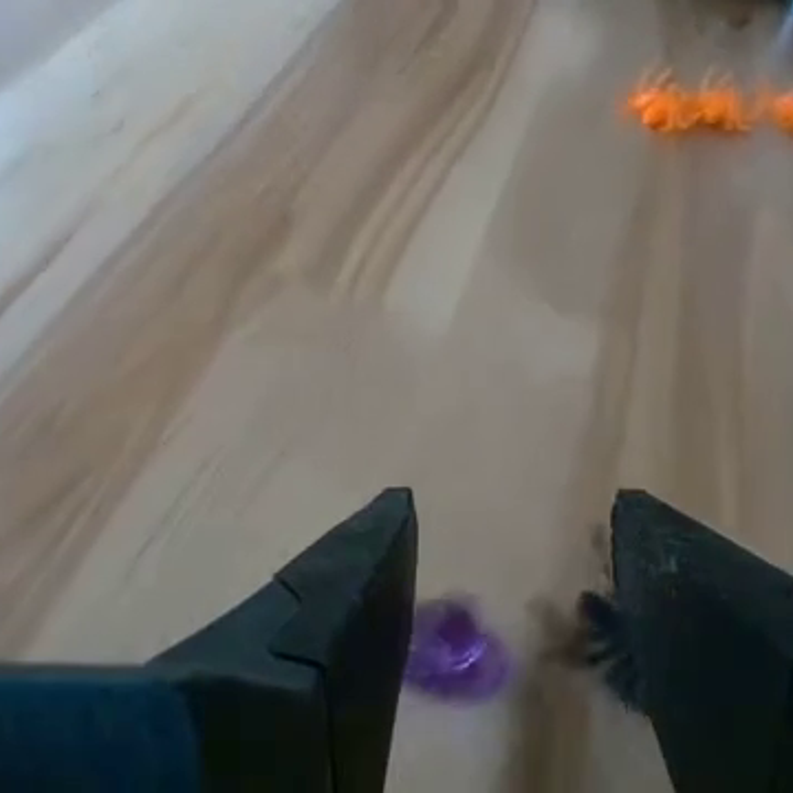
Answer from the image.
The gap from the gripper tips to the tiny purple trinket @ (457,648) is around 1.1 in.
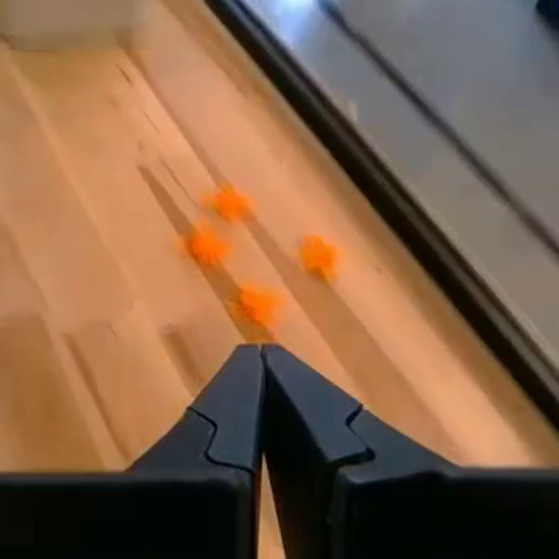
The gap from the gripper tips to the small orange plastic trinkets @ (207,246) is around 8.5 in.
